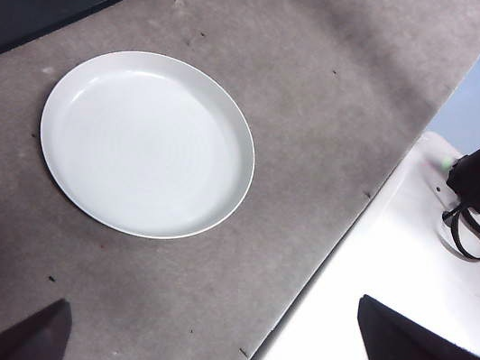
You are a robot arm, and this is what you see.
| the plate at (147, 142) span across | 188 millimeters. |
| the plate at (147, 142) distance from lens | 371 millimeters. |
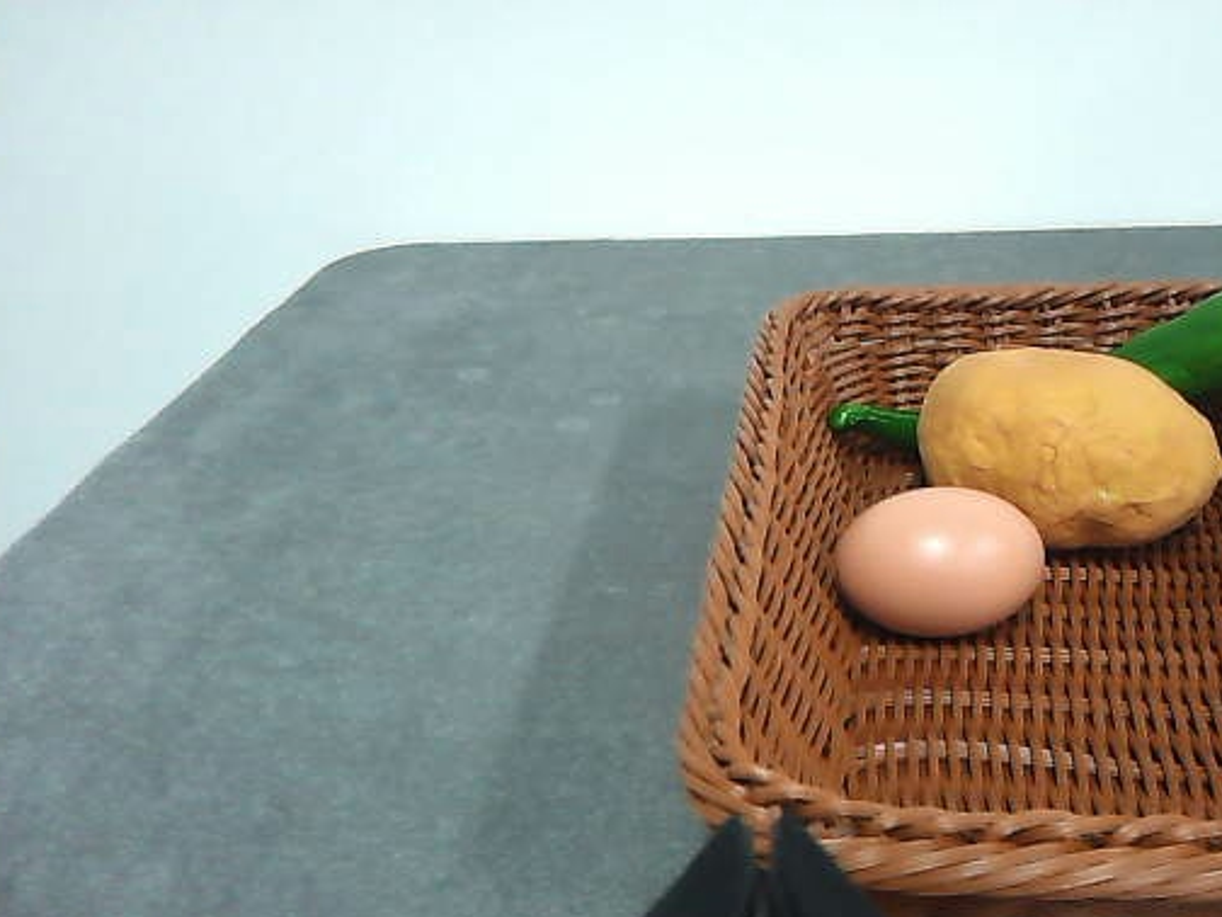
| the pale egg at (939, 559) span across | 59 millimeters. |
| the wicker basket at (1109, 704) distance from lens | 300 millimeters. |
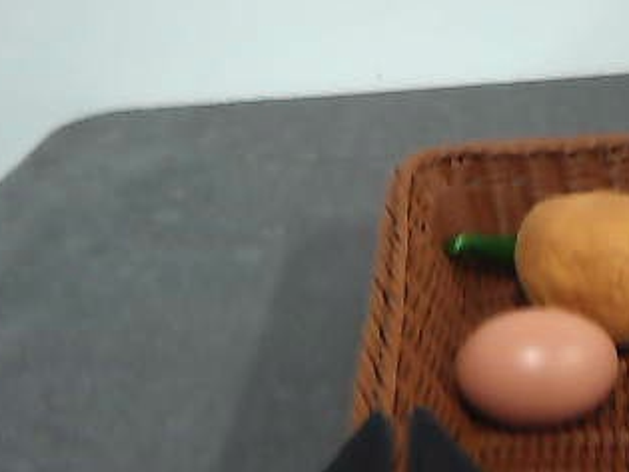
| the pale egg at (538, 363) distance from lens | 321 millimeters. |
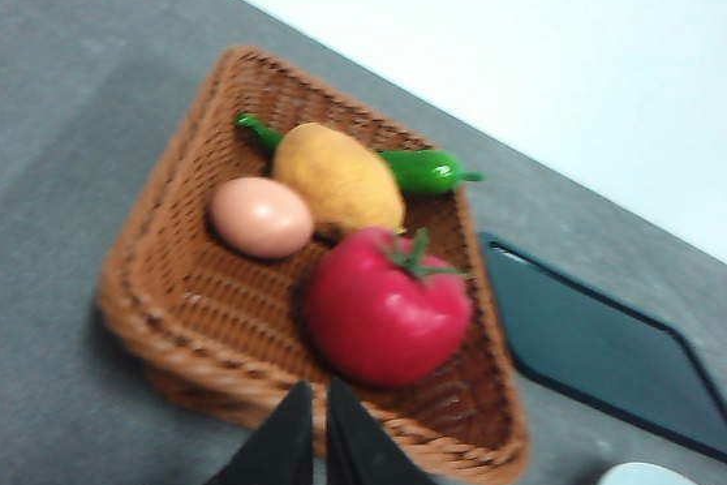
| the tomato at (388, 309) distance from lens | 266 millimeters. |
